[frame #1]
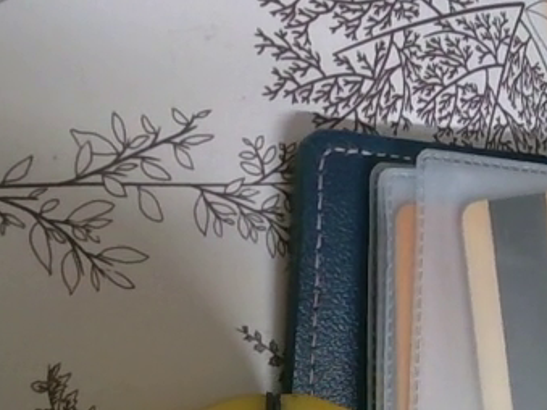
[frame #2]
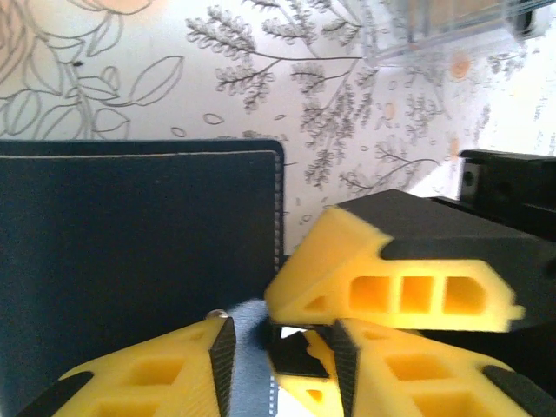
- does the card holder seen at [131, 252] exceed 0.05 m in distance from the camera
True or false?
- True
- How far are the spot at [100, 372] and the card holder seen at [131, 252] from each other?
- 0.034 m
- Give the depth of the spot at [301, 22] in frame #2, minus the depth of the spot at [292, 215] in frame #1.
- 0.031 m
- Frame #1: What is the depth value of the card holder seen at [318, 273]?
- 0.096 m
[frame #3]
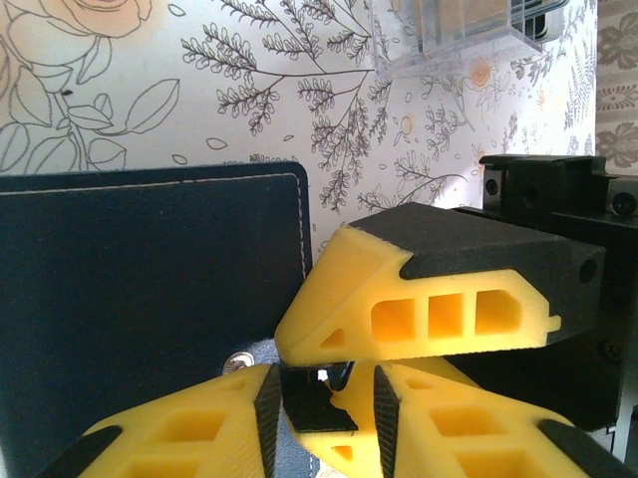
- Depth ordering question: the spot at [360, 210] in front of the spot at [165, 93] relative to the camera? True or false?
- False
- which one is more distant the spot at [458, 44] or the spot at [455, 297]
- The spot at [458, 44]
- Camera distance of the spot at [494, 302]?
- 0.094 m
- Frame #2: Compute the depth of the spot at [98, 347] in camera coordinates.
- 0.089 m
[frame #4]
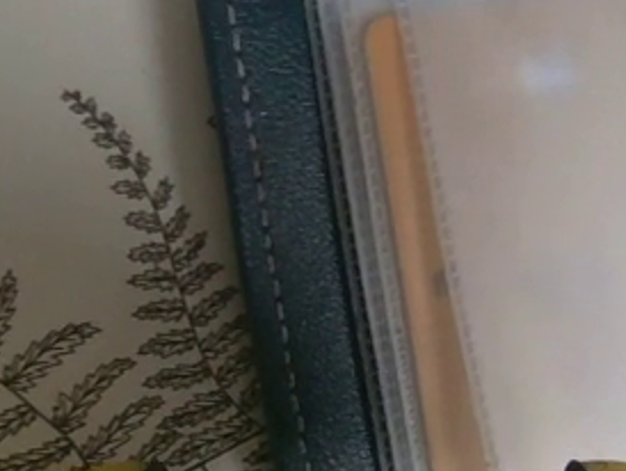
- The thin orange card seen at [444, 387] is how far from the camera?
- 0.117 m
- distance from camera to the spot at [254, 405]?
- 0.116 m
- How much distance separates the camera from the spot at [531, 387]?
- 0.123 m
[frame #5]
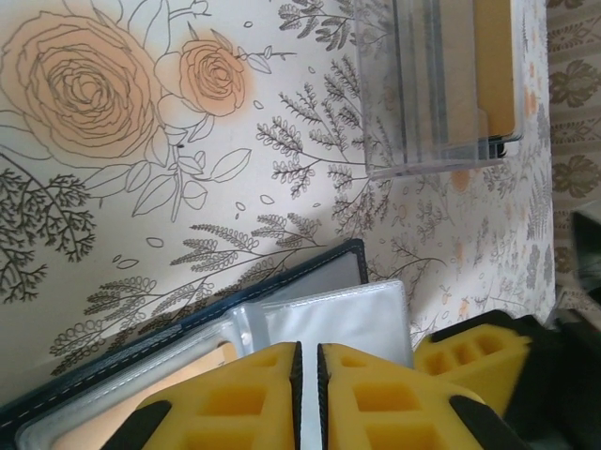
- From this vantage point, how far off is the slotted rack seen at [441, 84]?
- 0.185 m
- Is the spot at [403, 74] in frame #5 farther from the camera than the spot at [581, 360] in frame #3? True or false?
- True
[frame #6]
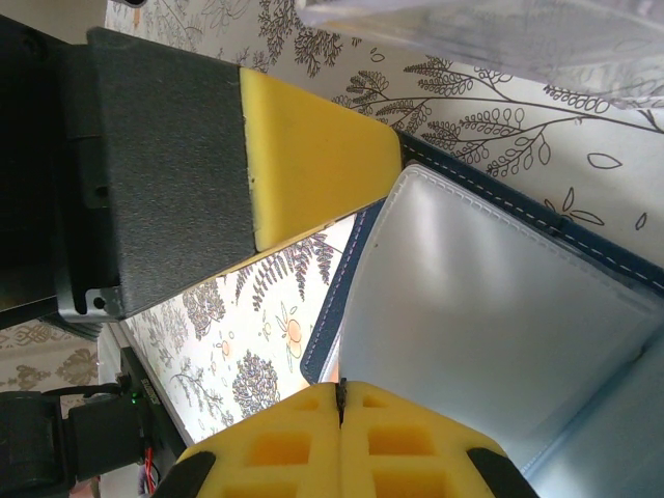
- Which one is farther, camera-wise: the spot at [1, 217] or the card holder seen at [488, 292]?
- The card holder seen at [488, 292]
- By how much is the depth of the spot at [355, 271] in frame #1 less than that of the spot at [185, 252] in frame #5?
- 0.022 m
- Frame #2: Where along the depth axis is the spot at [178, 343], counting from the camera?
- 0.074 m
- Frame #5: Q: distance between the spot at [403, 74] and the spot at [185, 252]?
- 0.174 m
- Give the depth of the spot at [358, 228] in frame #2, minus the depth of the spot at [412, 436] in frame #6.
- 0.021 m
